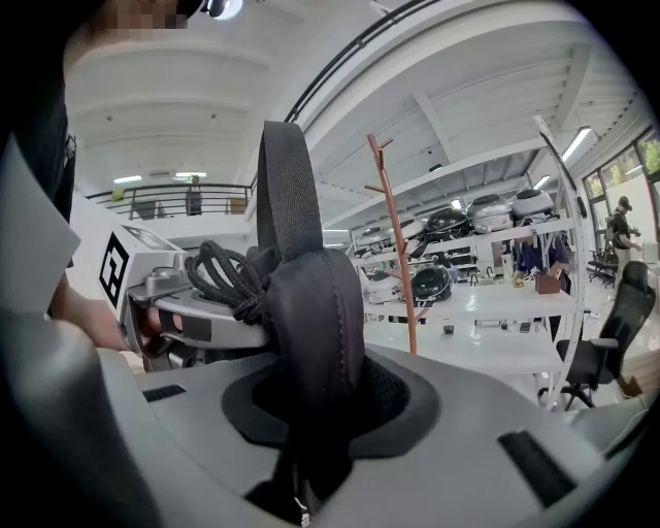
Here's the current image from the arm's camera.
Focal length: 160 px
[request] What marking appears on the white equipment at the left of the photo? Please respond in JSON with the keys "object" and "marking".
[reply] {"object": "white equipment at the left", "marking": "black geometric logo with white angular shapes"}
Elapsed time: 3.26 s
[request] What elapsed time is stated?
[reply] 3.26 s
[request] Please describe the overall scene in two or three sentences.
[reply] The photo shows a bright, white-walled indoor workspace seen through a wide-angle lens, with a grey surface and a black strap in the foreground. Behind them stand a reddish-brown pole with pegs and white shelving that holds several rounded, helmet-like objects. A railing runs along an upper level, and a person and a black office chair are visible near the windows on the right.
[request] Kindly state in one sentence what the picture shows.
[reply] The picture shows a wide-angle view of a bright workshop or office, with a black strap and grey equipment close to the camera and white shelving in the background.
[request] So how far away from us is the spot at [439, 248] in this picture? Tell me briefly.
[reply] The scene depth at the spot at [439, 248] is 90 cm.
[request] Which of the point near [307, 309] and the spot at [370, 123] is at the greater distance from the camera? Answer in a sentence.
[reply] Given the point near [307, 309] and the spot at [370, 123], the farther one from the lens is the spot at [370, 123].
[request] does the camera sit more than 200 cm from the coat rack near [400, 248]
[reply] no
